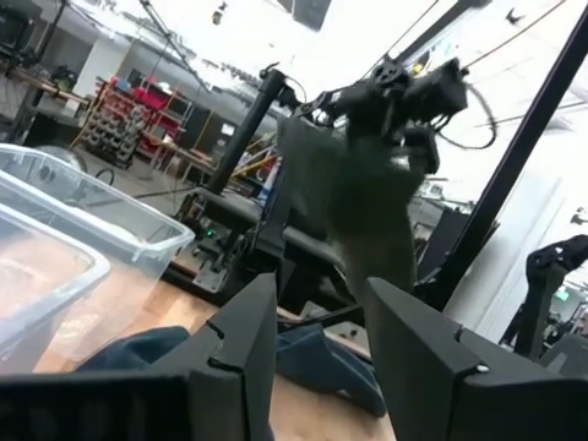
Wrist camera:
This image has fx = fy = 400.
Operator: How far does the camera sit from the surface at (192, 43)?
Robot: 462.7 centimetres
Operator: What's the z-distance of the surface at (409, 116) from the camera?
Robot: 46.4 centimetres
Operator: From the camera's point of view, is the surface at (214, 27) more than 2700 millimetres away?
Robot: yes
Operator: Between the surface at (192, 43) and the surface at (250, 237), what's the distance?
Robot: 452.6 centimetres
